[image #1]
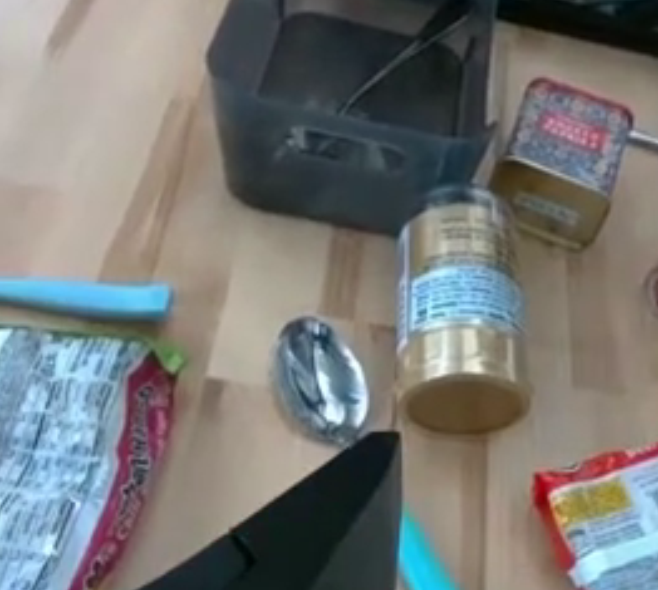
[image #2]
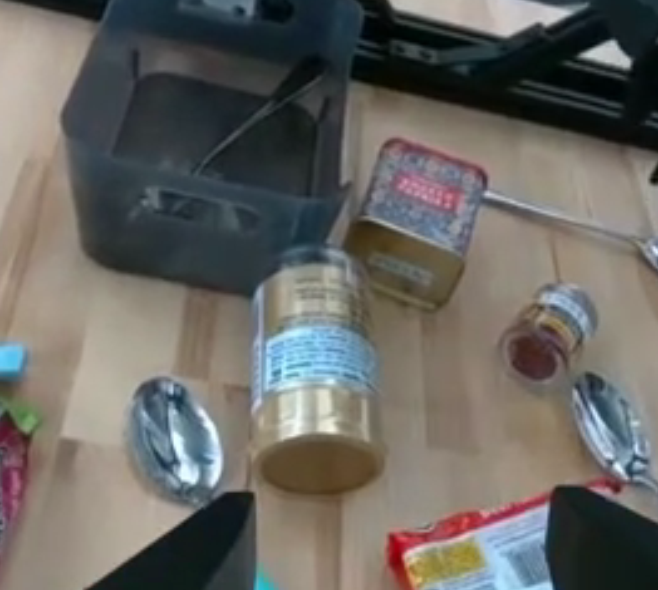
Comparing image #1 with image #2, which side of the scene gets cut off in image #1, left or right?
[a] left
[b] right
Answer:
b
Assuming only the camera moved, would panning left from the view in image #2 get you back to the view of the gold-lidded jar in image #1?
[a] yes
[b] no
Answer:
a
